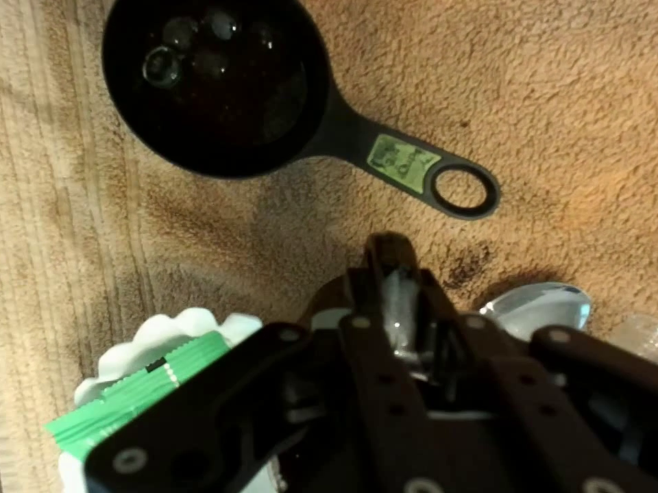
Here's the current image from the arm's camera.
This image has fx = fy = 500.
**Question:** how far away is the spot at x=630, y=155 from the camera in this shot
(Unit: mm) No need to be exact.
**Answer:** 238 mm

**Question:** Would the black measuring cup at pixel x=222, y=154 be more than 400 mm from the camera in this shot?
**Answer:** Nope

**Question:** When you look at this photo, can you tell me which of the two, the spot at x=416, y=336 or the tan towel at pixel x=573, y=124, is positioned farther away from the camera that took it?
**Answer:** The tan towel at pixel x=573, y=124

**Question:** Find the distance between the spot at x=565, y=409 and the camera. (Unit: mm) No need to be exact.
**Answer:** 92 mm

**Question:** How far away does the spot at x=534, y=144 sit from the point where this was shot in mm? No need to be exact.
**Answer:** 239 mm

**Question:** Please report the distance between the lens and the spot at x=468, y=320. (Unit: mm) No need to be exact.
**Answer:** 130 mm

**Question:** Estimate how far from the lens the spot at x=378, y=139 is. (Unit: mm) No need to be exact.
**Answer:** 202 mm

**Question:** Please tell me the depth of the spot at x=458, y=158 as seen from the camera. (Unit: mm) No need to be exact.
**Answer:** 207 mm

